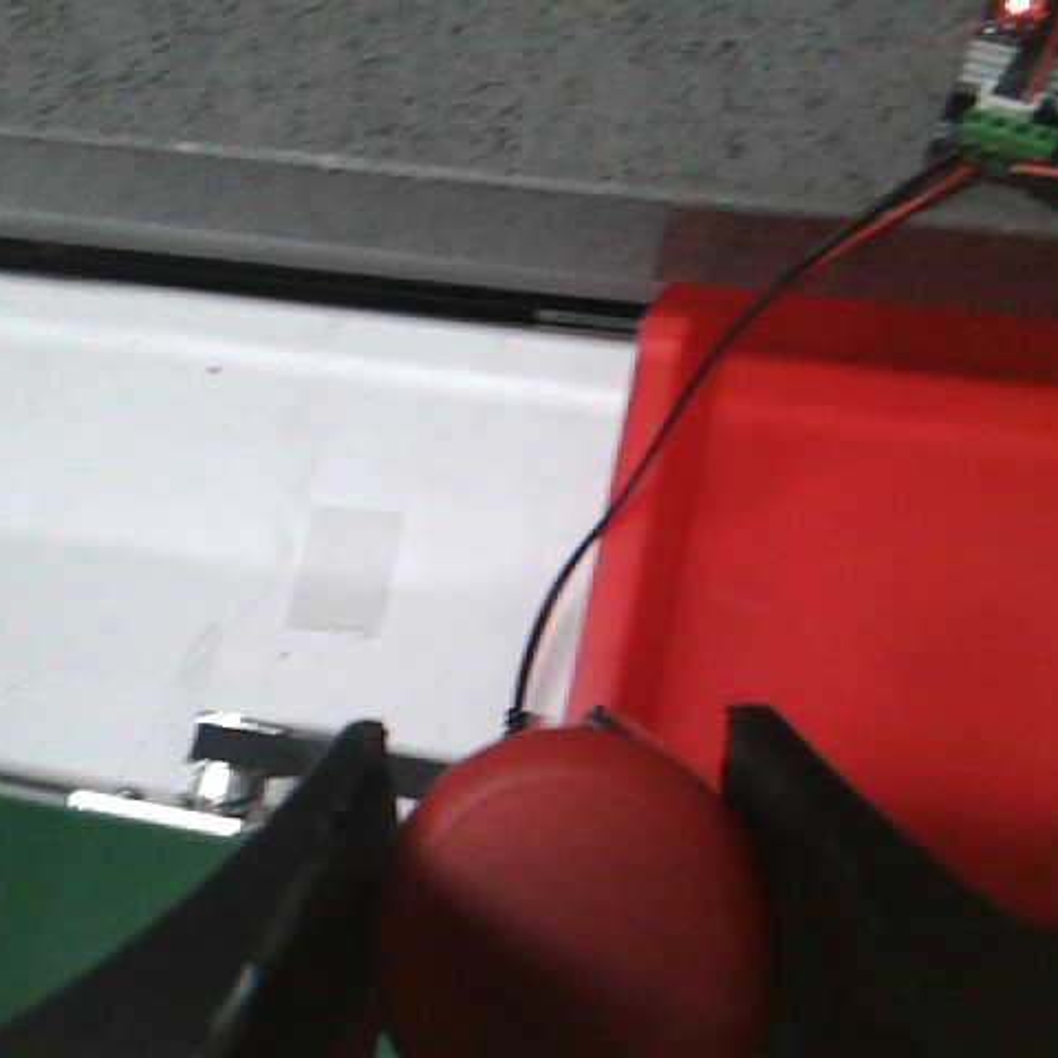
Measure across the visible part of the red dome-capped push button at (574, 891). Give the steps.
Real span ≈ 3.2 cm
Endpoints: (389, 891), (761, 891)
Span in the image = 761 − 389 = 372 px
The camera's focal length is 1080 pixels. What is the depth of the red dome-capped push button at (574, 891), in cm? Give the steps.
Distance = focal length × real span ÷ span in the image = 1080 × 3.2 ÷ 372 = 9.3 cm
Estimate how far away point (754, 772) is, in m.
0.10
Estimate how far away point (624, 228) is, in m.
0.27
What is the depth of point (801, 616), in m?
0.31
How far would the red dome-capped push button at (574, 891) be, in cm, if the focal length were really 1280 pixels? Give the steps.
Distance = focal length × real span ÷ span in the image = 1280 × 3.2 ÷ 372 = 11.0 cm
